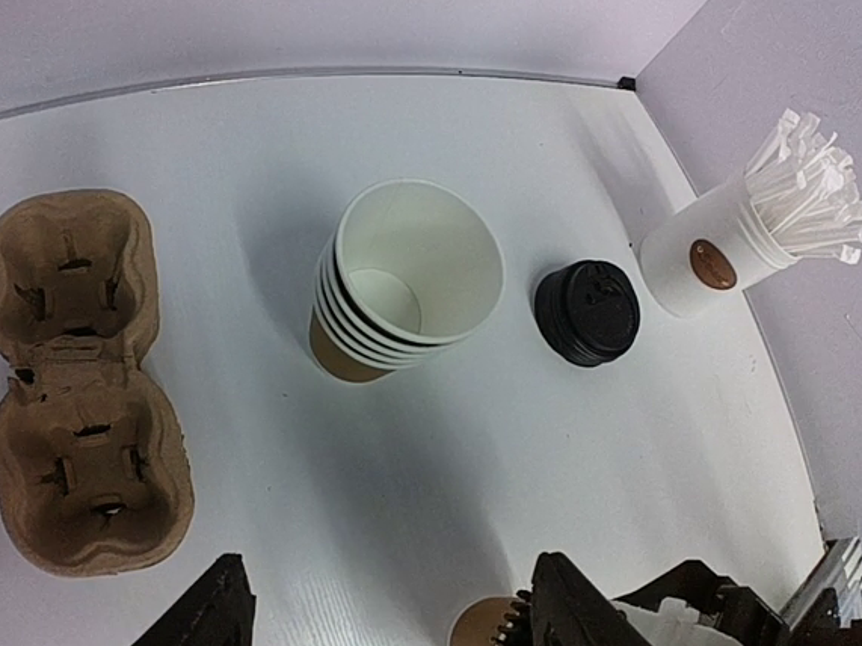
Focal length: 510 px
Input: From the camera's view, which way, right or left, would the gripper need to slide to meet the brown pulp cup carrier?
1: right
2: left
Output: 2
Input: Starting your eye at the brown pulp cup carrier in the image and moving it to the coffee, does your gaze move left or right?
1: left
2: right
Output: 2
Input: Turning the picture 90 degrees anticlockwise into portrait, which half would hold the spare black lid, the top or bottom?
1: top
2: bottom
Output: 1
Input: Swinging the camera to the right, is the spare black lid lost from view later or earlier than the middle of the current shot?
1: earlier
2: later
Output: 2
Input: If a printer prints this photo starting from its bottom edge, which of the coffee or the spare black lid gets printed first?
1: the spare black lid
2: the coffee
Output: 2
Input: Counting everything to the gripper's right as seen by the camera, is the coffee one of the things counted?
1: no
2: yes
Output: 2
